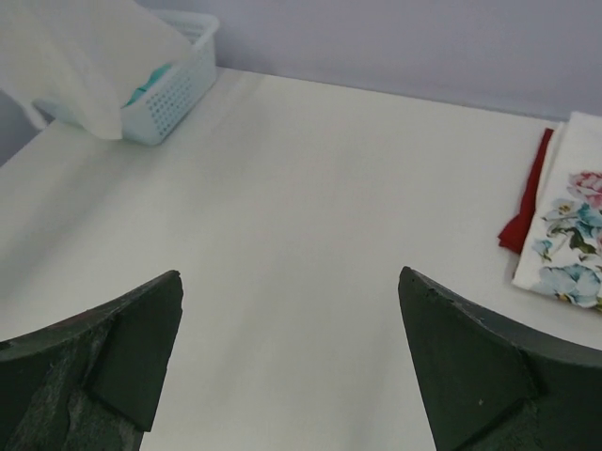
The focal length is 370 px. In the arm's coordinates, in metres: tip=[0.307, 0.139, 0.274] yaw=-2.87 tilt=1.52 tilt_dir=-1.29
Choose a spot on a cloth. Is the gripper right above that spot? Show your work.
Cloth: at (561, 257)
Spot straight below the gripper: (340, 408)
Error right in the image ≈ 0.229 m
Error up in the image ≈ 0.120 m
Image right, in the arm's axes = (cos(yaw), sin(yaw)) = (cos(-2.87), sin(-2.87)) = (-0.963, -0.268)
Image up, in the arm's axes = (-sin(yaw), cos(yaw)) = (0.268, -0.963)
Move = error right · image right + error up · image up = 0.229 · (-0.963, -0.268) + 0.120 · (0.268, -0.963) = (-0.188, -0.177) m
Target = tip + move = (0.307, 0.139) + (-0.188, -0.177) = (0.119, -0.038) m
Length of the move = √((-0.188)² + (-0.177)²) = 0.258 m
Lined up (within 0.02 m)? 0.258 ≥ 0.02, so no
